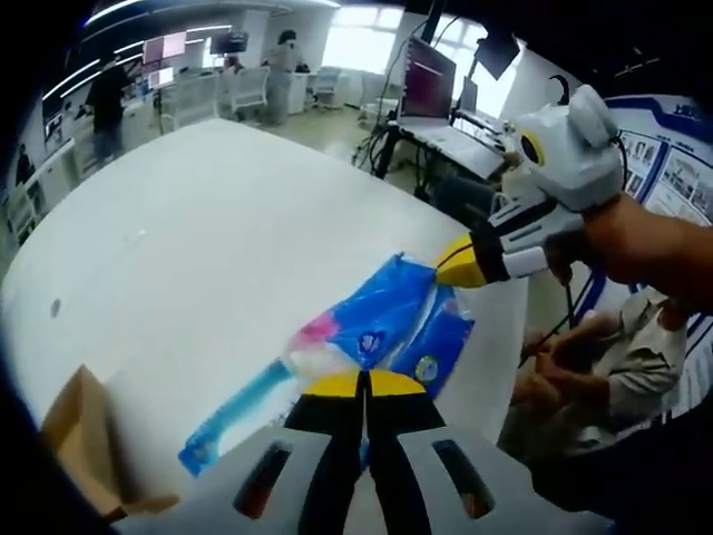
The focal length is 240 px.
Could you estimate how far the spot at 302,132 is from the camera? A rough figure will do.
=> 2.58 metres
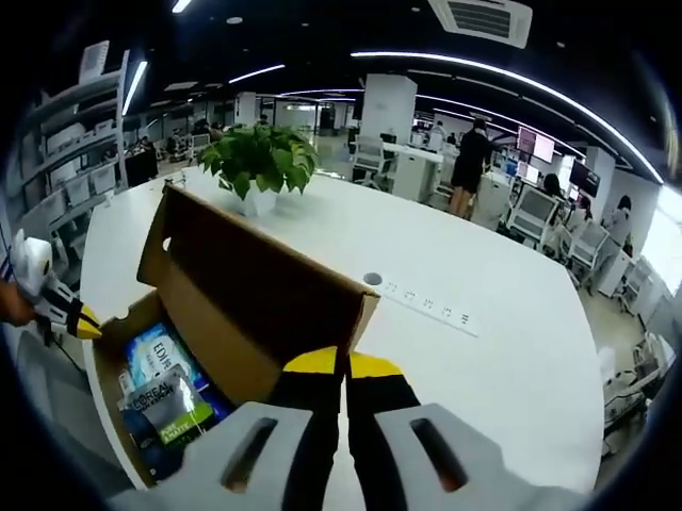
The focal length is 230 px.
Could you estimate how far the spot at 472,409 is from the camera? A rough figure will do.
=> 0.23 metres
